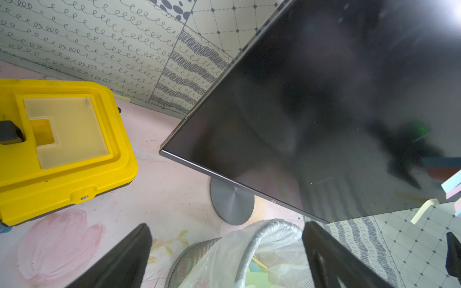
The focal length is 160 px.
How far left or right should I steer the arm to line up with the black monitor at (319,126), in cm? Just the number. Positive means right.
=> 12.2
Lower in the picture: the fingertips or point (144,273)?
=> Point (144,273).
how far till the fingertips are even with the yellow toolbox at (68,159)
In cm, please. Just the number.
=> 11.4
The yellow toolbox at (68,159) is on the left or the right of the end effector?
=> left
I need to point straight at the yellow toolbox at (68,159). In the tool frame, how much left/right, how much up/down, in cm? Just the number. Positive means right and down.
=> [-20.7, 2.7]
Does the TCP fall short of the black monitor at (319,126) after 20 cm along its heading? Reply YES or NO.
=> NO.
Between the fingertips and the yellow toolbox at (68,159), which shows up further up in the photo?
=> The yellow toolbox at (68,159).
